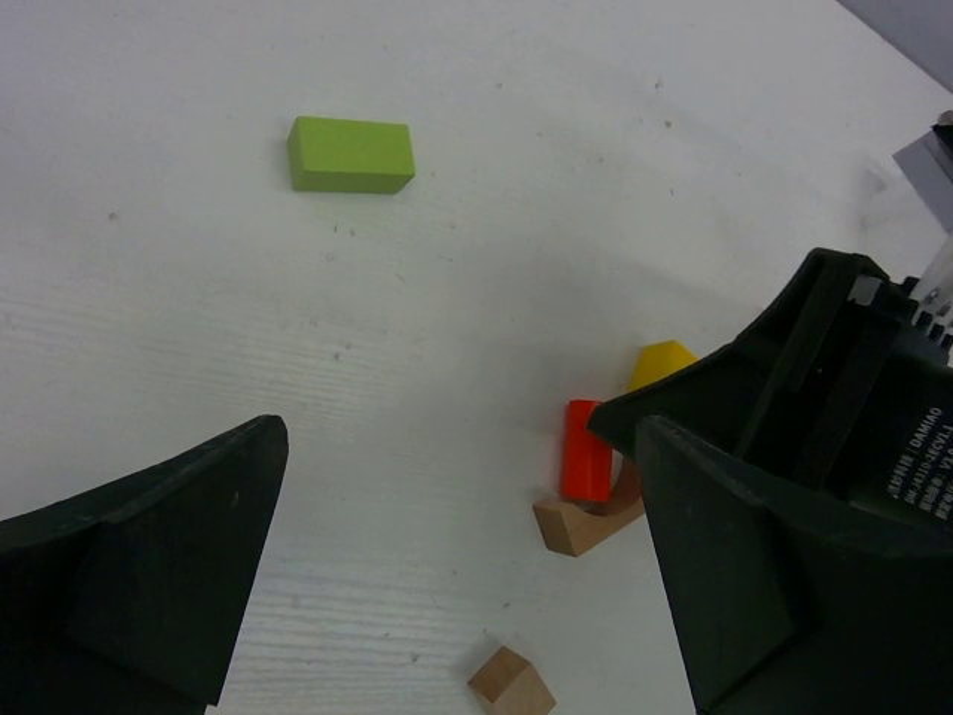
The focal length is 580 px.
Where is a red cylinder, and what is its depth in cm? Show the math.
Position in the image: (587, 455)
Opposite edges: (584, 499), (590, 401)
Apparent size = sqrt((590 - 584)**2 + (499 - 401)**2) = 98 px
Actual size ~ 4.8 cm
Distance = focal length * actual size / apparent size = 580 * 4.8 / 98 = 28.4 cm
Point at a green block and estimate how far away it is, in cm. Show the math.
Position in the image: (335, 155)
Opposite edges: (289, 153), (411, 157)
Apparent size = sqrt((411 - 289)**2 + (157 - 153)**2) = 122 px
Actual size ~ 5.1 cm
Distance = focal length * actual size / apparent size = 580 * 5.1 / 122 = 24.2 cm
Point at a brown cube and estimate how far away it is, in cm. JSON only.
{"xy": [508, 685], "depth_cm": 24.5}
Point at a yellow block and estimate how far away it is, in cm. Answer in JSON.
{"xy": [663, 358], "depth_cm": 31.4}
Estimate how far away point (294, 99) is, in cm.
25.6
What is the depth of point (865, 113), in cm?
49.8
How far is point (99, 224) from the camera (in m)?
0.214
